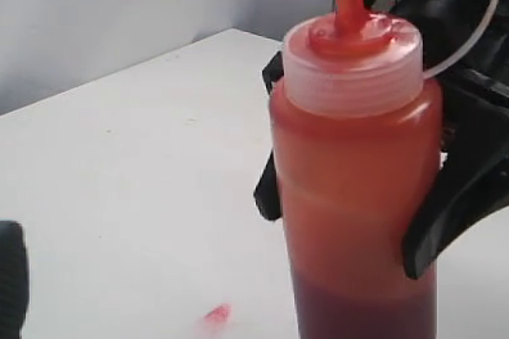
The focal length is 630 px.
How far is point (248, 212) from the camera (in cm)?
48.0
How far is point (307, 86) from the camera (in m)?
0.236
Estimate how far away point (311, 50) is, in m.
0.239
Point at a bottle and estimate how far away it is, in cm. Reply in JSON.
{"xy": [354, 104], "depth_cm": 23.1}
